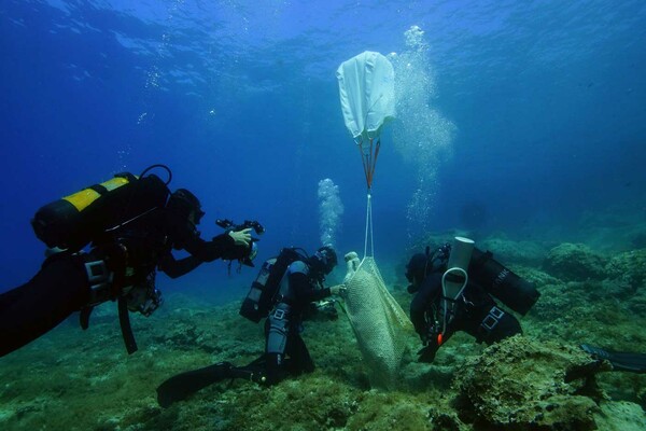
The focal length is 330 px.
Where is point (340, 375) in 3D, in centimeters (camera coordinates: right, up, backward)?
(26, -235, -479)

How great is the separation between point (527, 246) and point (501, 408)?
16.9 m

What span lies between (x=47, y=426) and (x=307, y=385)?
3740mm

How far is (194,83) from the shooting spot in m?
35.3

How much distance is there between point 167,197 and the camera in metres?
3.64

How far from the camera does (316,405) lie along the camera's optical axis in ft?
12.1

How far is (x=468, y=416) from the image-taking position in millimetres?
2465

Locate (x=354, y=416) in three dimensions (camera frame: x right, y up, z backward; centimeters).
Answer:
(33, -207, -336)

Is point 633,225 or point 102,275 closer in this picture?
point 102,275

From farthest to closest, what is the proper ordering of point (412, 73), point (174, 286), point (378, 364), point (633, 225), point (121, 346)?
point (174, 286) → point (412, 73) → point (633, 225) → point (121, 346) → point (378, 364)

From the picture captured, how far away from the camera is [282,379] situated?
4652mm

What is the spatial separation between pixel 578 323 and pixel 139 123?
56301 millimetres

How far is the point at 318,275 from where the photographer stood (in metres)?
5.61

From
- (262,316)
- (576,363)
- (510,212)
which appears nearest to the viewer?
(576,363)

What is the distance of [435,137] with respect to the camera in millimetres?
75562

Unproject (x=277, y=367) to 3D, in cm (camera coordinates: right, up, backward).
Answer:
(-66, -219, -469)

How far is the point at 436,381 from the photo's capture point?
3.98 meters

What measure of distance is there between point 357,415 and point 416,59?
3293 cm

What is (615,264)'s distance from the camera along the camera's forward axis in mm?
9047

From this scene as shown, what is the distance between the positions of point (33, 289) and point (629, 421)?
4418 mm

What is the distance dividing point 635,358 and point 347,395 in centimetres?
304

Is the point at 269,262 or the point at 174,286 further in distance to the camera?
the point at 174,286

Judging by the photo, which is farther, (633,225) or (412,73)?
(412,73)
